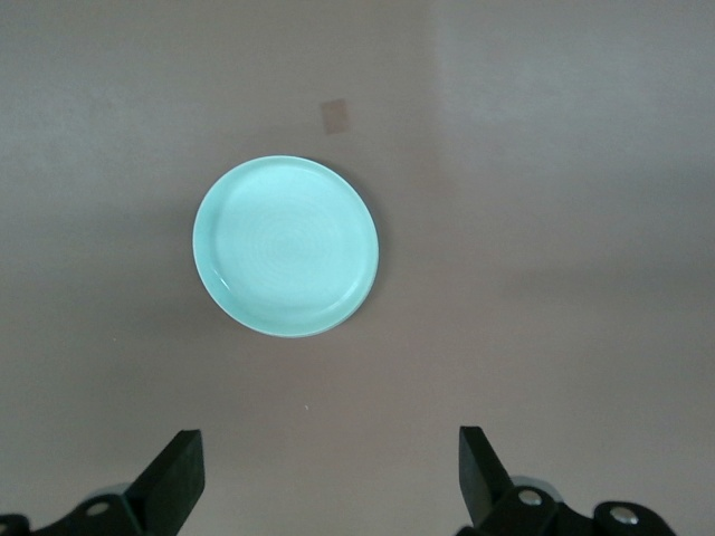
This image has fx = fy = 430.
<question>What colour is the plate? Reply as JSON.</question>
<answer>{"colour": "light turquoise"}</answer>
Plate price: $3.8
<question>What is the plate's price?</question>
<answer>$3.8</answer>
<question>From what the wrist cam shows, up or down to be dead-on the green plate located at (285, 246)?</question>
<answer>Direction: up.</answer>
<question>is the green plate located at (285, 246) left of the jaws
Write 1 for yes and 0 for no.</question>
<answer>1</answer>
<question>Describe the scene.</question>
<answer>A round, shallow piece of tableware rests on a plain, slightly shiny greyish-beige surface. The dark fingers of a gripper reach in from the bottom left and bottom right corners. A small, faint brownish square mark is visible on the surface near the top.</answer>
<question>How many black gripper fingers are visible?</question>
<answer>Two gripper fingers</answer>
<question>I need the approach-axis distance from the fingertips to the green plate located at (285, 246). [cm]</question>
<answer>About 28.7 centimetres along the axis.</answer>
